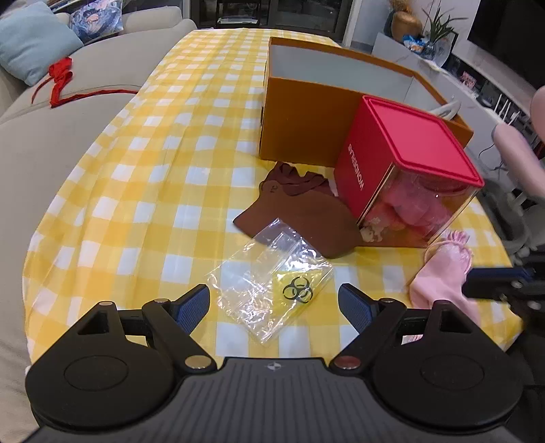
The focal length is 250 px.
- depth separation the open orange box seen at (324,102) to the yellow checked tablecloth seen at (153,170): 43 mm.
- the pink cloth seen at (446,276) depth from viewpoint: 224 mm.
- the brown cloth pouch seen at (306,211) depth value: 265 mm.
